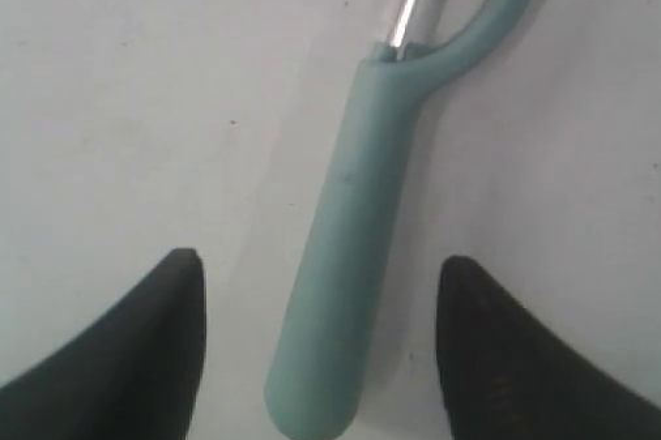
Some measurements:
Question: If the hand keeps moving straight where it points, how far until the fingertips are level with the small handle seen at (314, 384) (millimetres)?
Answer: 25 mm.

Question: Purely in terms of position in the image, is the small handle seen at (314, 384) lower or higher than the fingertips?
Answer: Lower.

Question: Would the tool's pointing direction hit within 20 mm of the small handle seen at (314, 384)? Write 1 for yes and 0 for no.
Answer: 0

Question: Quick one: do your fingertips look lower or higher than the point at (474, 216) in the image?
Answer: Lower.

